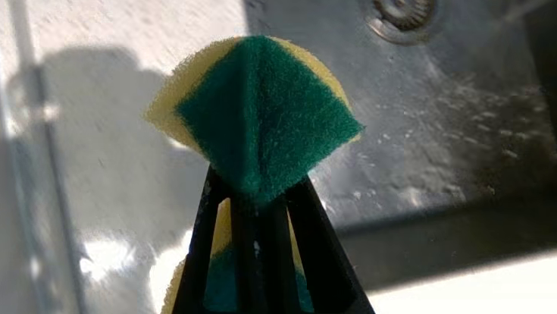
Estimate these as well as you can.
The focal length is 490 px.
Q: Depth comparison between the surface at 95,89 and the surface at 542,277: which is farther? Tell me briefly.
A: Farther: the surface at 542,277
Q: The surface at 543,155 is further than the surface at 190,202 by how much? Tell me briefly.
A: Just about 33.6 cm.
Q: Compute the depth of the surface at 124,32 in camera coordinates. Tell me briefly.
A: About 35.4 cm.
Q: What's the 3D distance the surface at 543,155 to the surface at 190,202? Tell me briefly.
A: It comes to 52.9 cm.
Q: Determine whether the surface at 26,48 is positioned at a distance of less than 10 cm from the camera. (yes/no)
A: No
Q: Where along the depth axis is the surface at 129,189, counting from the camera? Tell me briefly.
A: Maybe 34.8 cm.
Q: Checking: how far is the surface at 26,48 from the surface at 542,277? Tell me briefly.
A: 43.3 cm
